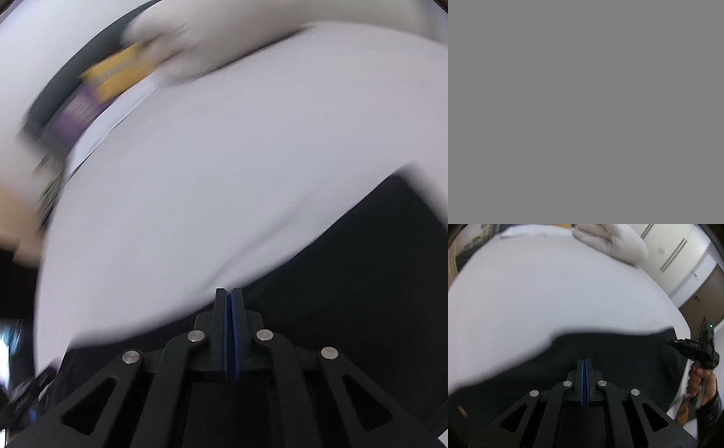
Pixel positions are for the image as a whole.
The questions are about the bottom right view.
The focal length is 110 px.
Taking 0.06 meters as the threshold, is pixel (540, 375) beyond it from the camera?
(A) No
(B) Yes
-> B
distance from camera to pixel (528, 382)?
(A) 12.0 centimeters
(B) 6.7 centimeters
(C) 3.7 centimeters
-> A
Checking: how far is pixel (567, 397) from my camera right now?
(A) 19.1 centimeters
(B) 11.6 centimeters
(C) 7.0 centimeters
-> C
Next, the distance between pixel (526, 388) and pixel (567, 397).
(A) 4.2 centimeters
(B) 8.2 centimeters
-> B
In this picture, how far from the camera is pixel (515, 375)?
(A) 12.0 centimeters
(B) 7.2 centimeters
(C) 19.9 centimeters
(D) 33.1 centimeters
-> A
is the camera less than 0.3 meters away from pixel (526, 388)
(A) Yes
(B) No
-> A
